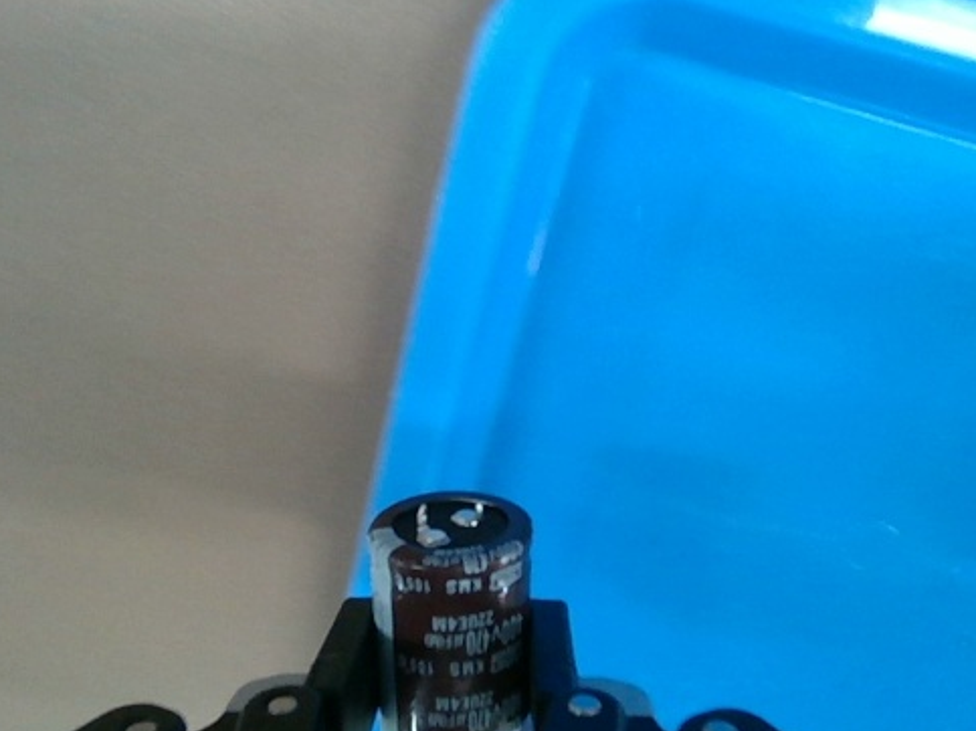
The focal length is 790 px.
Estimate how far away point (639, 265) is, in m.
0.199
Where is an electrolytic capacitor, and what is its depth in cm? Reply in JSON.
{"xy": [449, 627], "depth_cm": 13.4}
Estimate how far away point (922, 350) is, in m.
0.200
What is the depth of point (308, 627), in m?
0.257
